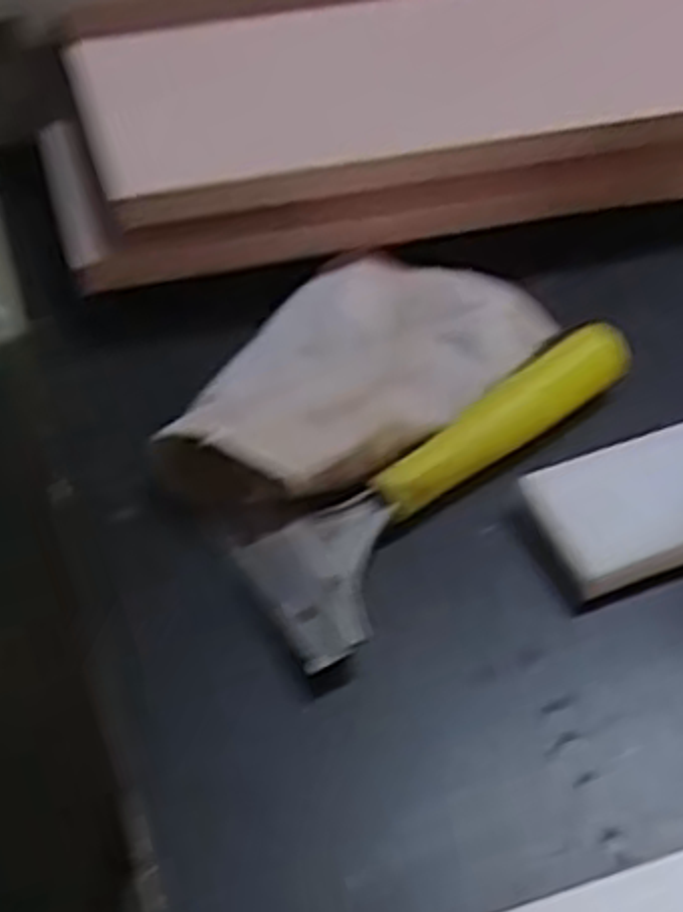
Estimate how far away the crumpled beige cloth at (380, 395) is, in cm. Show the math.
Opposite edges: (186, 501), (474, 271)
Actual size: about 16.7 cm
Size in the image = sqrt((474 - 186)^2 + (501 - 271)^2) = 369 px
Focal length: about 1150 px
Distance from the camera = focal length * actual size / size in the image = 1150 * 16.7 / 369 = 52.0 cm
